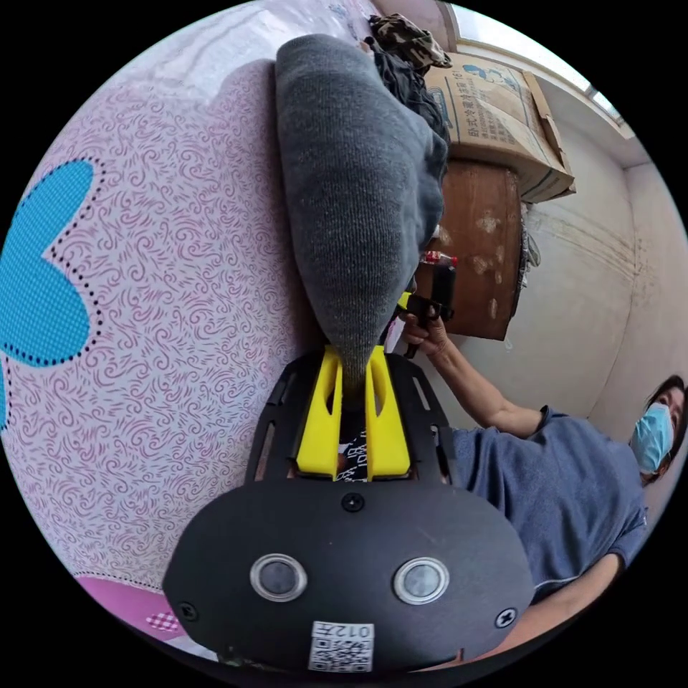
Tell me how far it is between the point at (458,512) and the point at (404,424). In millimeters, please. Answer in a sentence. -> I'd say 40 millimetres.
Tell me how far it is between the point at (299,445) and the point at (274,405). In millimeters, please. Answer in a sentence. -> I'd say 23 millimetres.
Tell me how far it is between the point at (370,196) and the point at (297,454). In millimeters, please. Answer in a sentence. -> I'd say 98 millimetres.
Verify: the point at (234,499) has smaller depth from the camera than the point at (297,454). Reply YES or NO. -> YES
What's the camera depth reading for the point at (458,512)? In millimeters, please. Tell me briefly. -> 42 millimetres or so.
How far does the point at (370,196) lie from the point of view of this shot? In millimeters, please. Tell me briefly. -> Maybe 61 millimetres.
